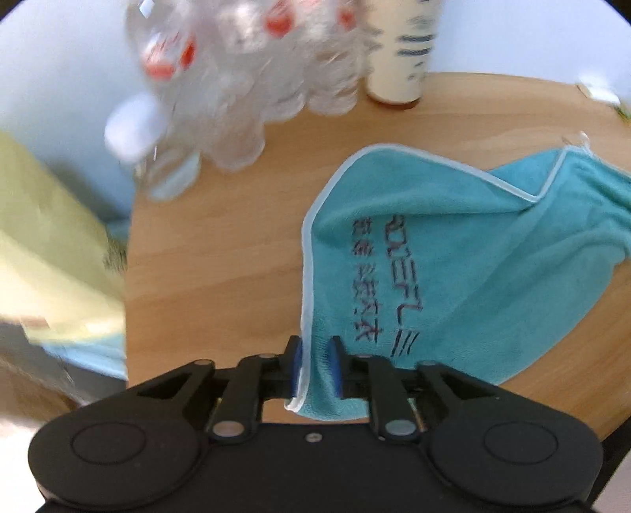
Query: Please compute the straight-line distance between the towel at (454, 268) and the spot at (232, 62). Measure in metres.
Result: Between the towel at (454, 268) and the spot at (232, 62), the distance is 0.285 metres.
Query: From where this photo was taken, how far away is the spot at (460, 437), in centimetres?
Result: The depth of the spot at (460, 437) is 4.9 centimetres.
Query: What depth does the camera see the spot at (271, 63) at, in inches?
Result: The spot at (271, 63) lies at roughly 9.4 inches from the camera.
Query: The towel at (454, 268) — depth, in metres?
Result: In camera coordinates, the towel at (454, 268) has a depth of 0.230 metres.
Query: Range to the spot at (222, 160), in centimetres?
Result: The spot at (222, 160) has a depth from the camera of 28.1 centimetres.
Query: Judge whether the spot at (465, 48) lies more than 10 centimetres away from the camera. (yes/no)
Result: Yes.
